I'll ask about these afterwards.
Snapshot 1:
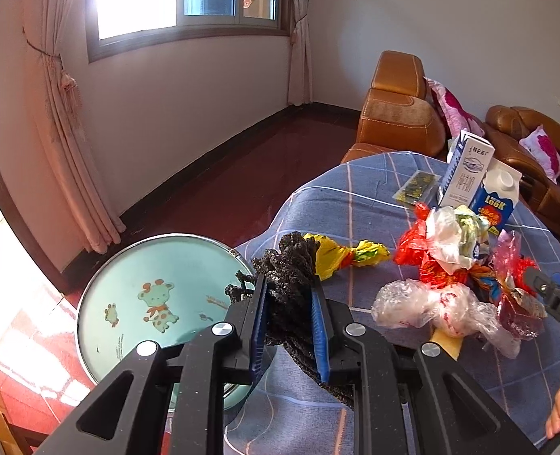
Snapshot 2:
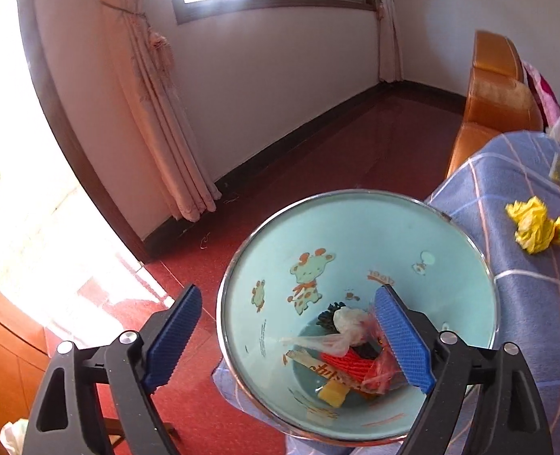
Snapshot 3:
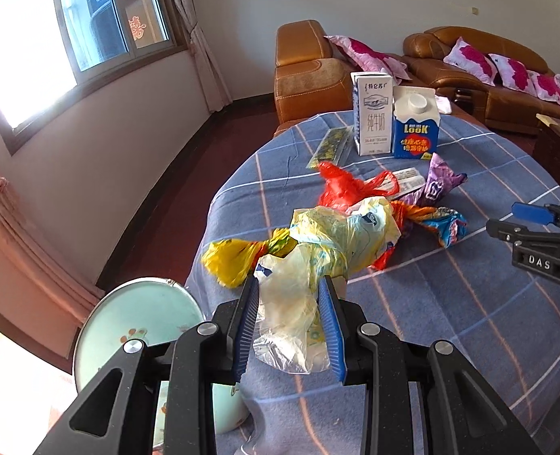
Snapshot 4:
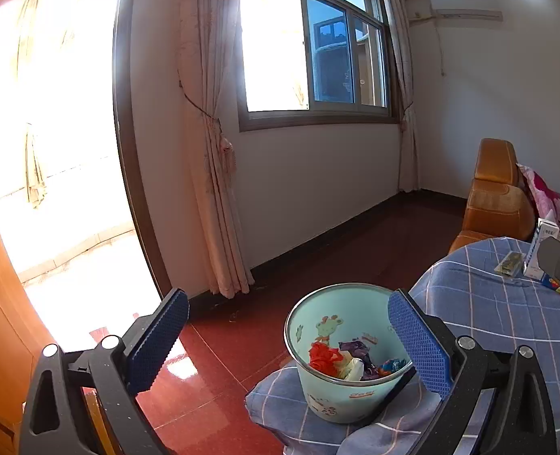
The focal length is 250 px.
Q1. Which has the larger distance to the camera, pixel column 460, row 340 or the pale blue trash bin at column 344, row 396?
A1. The pale blue trash bin at column 344, row 396

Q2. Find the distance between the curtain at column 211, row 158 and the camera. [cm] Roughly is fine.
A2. 94 cm

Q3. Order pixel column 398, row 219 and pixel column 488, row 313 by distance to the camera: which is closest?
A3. Pixel column 488, row 313

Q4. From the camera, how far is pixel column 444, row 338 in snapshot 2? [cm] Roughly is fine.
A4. 7 cm

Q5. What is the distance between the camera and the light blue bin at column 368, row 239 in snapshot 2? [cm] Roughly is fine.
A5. 27 cm

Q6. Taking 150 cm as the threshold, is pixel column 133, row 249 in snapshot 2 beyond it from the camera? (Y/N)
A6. N

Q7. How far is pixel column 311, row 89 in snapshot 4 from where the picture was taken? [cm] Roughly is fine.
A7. 140 cm

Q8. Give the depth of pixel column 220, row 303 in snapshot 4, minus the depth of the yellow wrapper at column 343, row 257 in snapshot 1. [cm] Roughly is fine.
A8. 105 cm

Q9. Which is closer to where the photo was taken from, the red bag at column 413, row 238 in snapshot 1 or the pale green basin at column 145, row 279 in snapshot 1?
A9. The red bag

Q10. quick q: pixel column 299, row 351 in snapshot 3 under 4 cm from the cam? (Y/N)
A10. N

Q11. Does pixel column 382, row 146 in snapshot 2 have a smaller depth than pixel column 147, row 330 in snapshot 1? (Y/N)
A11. N

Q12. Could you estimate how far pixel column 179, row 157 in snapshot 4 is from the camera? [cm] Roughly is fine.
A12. 94 cm

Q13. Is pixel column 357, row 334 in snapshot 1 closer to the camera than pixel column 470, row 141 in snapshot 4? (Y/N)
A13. Y

